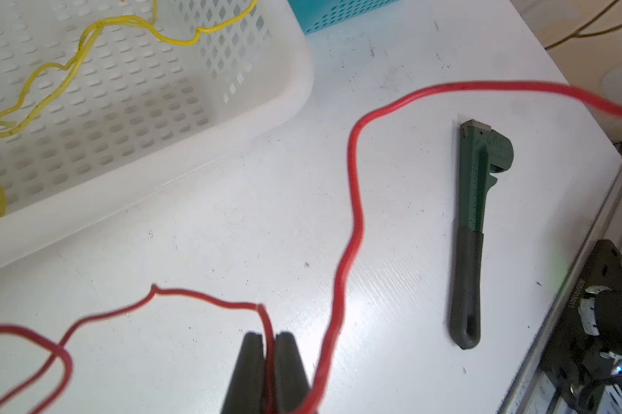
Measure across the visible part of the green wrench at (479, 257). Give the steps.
Real span ~ 21.7 cm
Edge pixels: (474, 347), (487, 125)
Span in the image = sqrt((487 - 474)**2 + (347 - 125)**2) = 222 px
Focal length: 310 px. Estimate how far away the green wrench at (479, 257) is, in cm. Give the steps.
Distance from the camera = focal length * real span / span in the image = 310 * 21.7 / 222 = 30.3 cm
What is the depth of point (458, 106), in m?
0.371
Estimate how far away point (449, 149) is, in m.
0.351
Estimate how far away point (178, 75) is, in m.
0.264
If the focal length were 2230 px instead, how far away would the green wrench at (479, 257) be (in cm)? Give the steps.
Distance from the camera = focal length * real span / span in the image = 2230 * 21.7 / 222 = 218.0 cm
